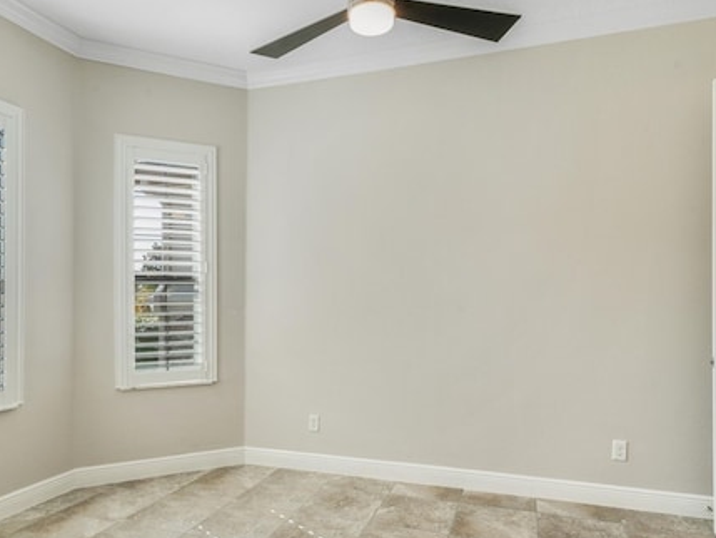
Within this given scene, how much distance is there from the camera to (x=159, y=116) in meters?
3.63

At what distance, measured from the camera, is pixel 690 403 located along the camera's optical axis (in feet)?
9.56

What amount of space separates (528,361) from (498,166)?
4.20ft

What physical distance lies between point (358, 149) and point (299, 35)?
3.85 ft

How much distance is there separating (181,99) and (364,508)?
10.1 ft

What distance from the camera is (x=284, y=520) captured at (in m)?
2.84

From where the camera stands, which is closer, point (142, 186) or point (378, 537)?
point (378, 537)

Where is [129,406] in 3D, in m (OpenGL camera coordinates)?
(-1.61, -0.97, -3.50)

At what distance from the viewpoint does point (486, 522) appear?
2814mm

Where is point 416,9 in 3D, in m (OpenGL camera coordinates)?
(0.26, 1.17, -2.32)

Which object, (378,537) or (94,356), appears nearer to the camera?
(378,537)

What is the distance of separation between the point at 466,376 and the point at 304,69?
2.47m

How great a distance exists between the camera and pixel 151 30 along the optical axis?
328cm

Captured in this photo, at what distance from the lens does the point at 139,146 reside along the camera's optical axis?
11.6 ft

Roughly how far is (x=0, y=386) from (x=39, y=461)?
23.2 inches

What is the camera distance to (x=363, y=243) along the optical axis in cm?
359

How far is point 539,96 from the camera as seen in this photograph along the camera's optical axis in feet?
10.7

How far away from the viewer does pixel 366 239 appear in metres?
3.59

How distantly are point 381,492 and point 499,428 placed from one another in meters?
0.88

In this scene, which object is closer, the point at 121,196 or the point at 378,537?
the point at 378,537

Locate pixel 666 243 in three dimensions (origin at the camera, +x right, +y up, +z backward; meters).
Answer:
(1.82, 0.15, -2.98)
